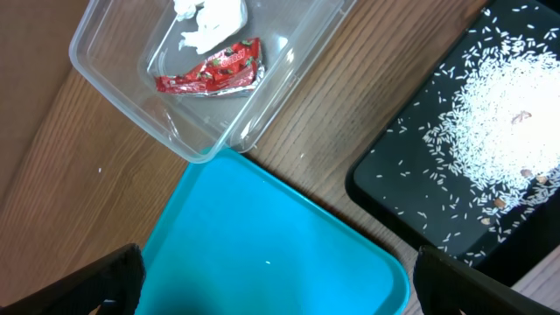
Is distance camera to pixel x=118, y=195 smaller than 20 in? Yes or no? Yes.
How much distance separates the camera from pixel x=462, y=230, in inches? 12.0 in, roughly.
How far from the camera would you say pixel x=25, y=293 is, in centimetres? Estimated at 47.6 cm.
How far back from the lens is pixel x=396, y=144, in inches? That's 12.3 in.
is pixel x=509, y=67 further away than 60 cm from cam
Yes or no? No.
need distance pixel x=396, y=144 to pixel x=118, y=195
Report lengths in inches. 15.0 in
